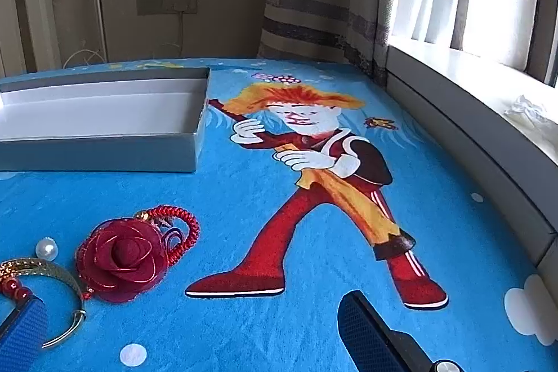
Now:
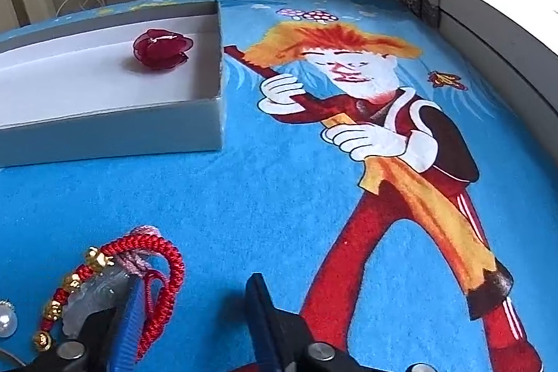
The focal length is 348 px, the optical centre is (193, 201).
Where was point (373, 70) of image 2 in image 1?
[320, 117]
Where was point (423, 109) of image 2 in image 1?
[353, 141]
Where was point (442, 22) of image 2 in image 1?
[388, 81]
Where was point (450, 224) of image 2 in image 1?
[363, 207]
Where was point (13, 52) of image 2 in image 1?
[40, 90]
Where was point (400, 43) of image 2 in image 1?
[347, 98]
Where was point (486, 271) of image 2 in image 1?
[390, 235]
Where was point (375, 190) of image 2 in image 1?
[307, 187]
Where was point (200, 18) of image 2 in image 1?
[194, 80]
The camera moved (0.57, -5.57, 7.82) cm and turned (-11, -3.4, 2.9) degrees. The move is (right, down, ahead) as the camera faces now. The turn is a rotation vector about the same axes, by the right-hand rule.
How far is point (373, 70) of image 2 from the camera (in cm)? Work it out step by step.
In image 1: (320, 117)
Lens distortion: too large to triangulate
Depth by eye ≈ 23.1 cm
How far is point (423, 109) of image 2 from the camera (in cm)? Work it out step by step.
In image 1: (353, 141)
Lens distortion: too large to triangulate
Depth by eye ≈ 19.4 cm
